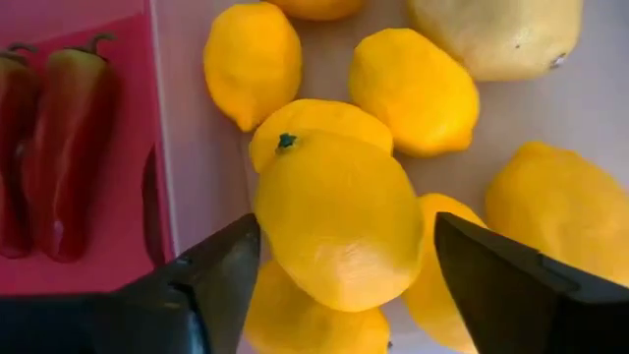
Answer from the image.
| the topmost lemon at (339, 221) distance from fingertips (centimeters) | 2.5 |
